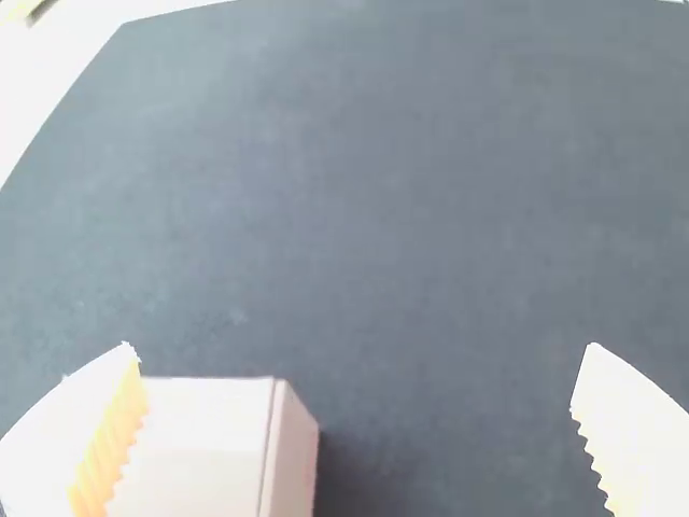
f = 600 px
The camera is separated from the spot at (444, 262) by 19 in.
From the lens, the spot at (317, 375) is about 18 in away.
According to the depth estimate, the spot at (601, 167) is 20 in from the camera.
